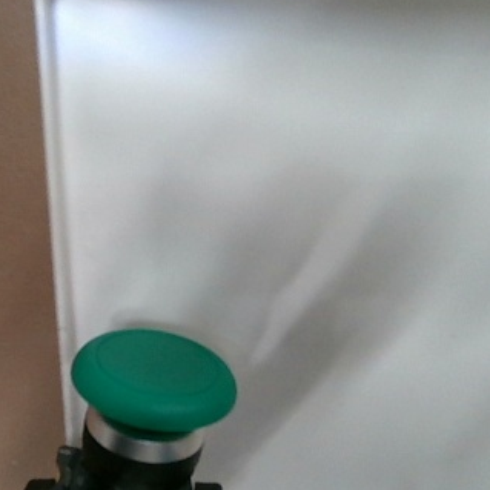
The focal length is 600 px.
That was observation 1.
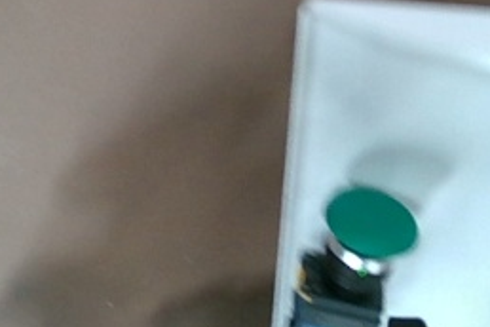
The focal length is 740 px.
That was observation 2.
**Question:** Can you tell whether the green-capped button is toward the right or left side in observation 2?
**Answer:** right

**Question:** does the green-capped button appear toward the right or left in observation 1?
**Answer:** left

